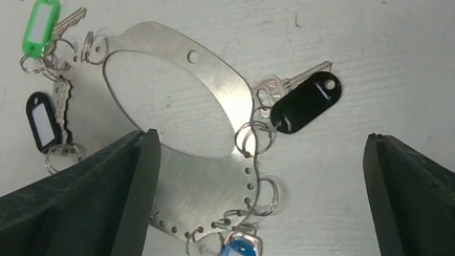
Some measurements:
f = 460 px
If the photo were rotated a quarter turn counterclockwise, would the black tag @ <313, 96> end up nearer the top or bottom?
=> top
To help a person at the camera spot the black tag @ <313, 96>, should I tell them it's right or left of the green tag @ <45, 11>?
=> right
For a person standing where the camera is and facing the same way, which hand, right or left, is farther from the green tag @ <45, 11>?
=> right
